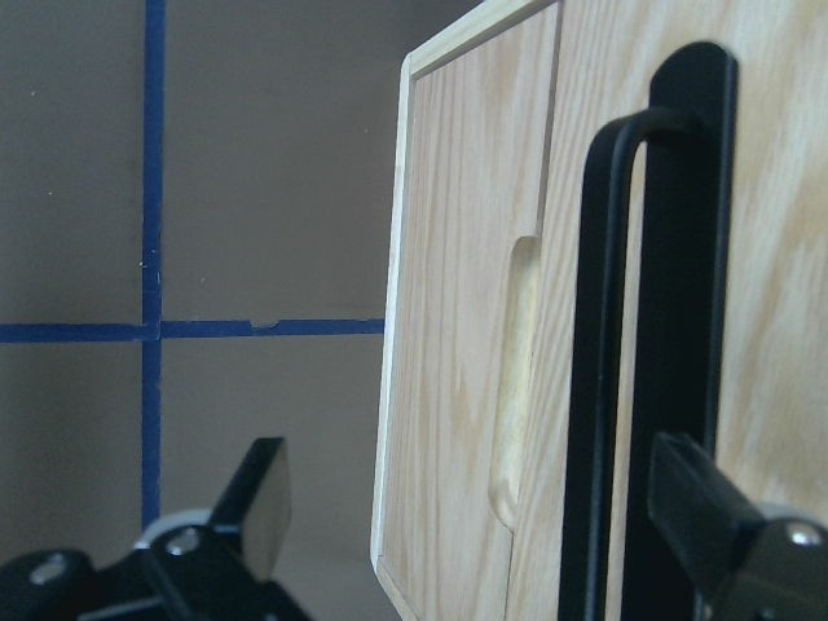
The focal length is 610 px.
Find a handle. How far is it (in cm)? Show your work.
Position in the image: (686, 123)
Edges: (575, 328), (721, 336)
Span in the image = √((721 - 575)² + (336 - 328)²) = 146 px
Physical span ≈ 3.8 cm
Distance from the camera = focal length × physical span / span in the image = 610 × 3.8 / 146 = 15.9 cm
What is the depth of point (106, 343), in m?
0.336
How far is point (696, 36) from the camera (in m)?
0.172
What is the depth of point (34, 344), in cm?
32.3
